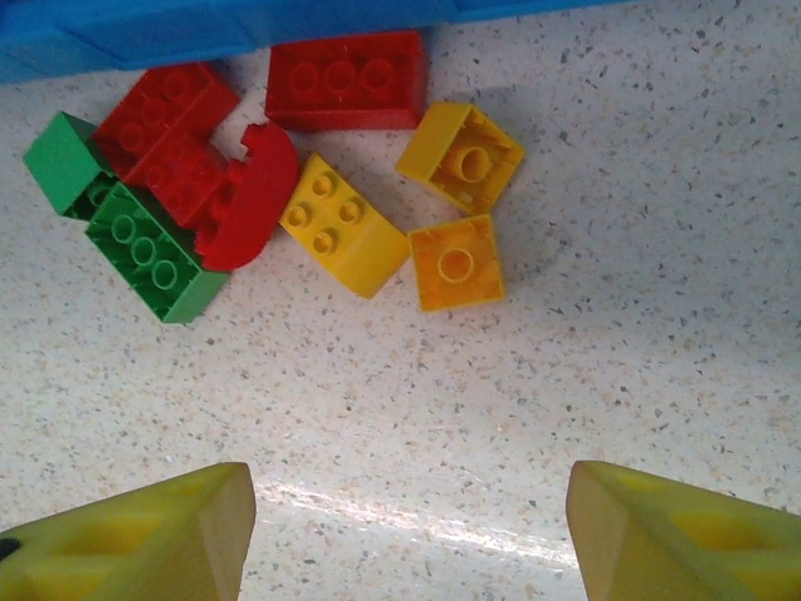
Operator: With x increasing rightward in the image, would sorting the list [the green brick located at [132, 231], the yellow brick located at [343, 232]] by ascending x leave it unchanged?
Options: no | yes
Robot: yes
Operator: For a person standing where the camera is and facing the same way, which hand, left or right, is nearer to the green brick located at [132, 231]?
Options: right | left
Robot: left
